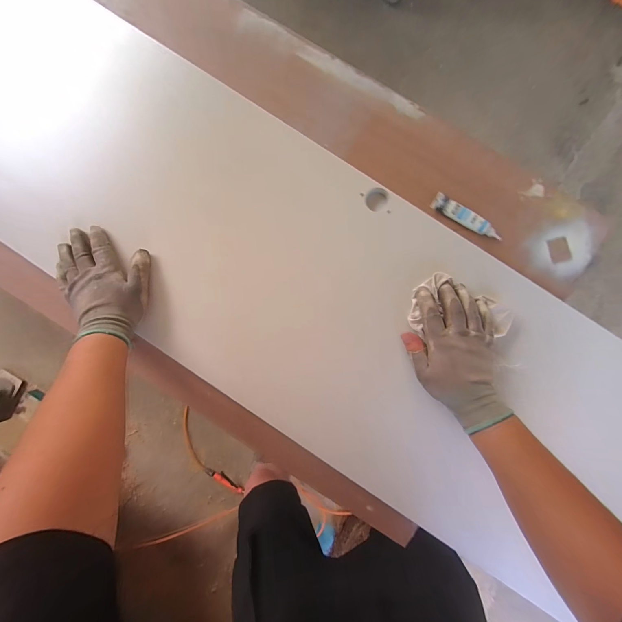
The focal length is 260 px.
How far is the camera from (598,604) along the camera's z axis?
247mm

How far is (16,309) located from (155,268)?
143.0 cm

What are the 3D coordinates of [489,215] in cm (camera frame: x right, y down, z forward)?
(27.6, -14.8, 40.9)

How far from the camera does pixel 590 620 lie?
0.25 meters

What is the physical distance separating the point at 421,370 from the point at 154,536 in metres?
1.45

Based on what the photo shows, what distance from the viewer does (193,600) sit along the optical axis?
109.1 cm

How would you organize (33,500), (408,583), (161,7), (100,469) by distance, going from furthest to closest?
(408,583), (161,7), (100,469), (33,500)

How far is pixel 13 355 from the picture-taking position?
1273 millimetres

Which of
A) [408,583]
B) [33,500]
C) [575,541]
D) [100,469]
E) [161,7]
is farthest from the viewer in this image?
[408,583]

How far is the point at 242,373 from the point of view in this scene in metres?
0.47

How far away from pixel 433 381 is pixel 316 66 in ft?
1.66

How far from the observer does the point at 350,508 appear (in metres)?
0.42

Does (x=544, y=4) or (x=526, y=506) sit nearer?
(x=526, y=506)

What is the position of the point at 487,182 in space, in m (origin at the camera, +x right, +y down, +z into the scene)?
(0.268, -0.195, 0.402)

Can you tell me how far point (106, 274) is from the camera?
38.2cm

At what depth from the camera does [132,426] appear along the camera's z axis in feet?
3.94

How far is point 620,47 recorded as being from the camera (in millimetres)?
1044

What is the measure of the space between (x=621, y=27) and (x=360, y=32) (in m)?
1.01

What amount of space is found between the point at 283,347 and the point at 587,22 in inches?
69.05

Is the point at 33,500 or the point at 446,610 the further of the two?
the point at 446,610

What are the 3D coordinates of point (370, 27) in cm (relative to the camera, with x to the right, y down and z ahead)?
(25.1, -119.8, 112.1)

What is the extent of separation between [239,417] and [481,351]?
359 mm

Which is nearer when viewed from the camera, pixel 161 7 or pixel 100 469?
pixel 100 469
